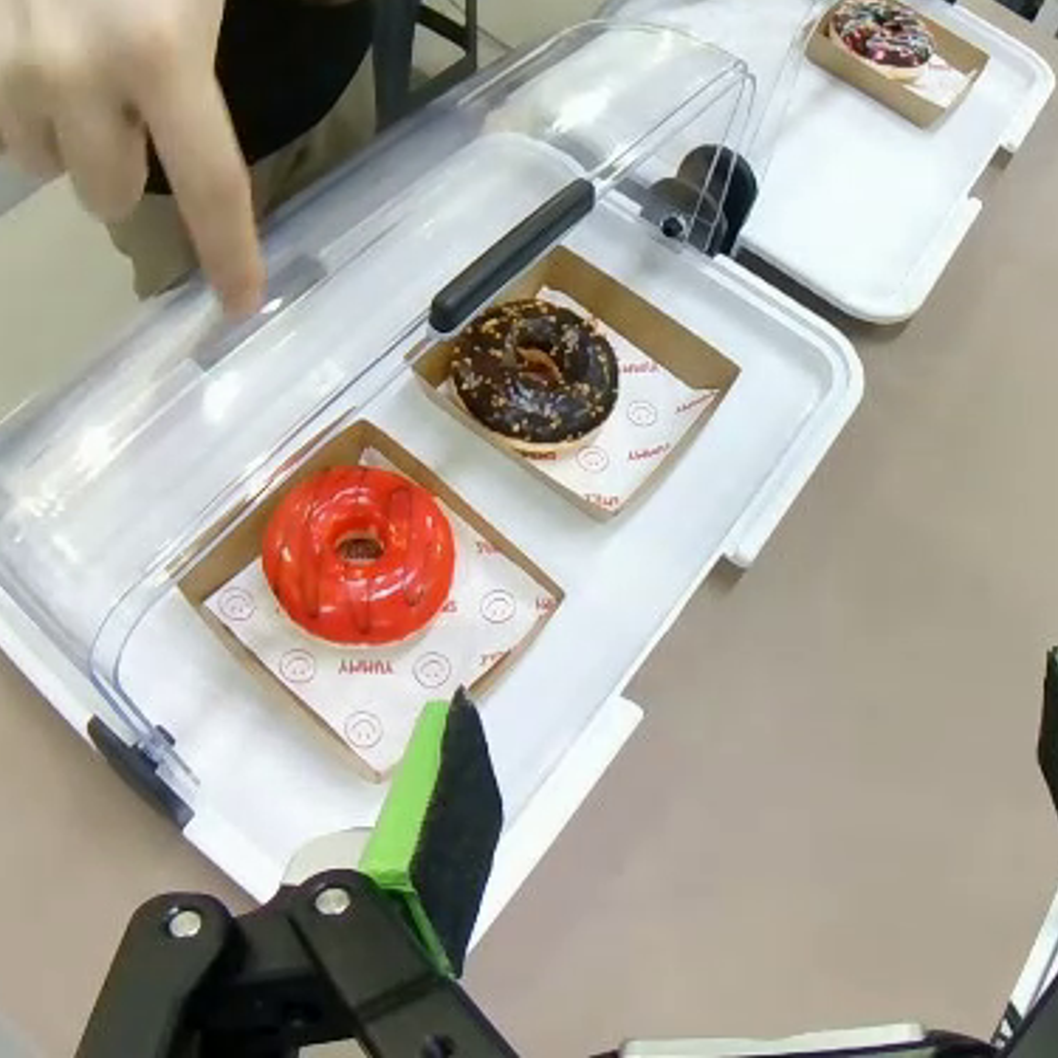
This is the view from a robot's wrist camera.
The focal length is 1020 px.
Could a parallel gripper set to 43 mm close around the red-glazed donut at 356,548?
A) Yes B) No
B
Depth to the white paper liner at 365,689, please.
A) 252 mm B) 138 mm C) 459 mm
C
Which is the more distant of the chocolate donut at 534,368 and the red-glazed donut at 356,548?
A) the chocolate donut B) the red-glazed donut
A
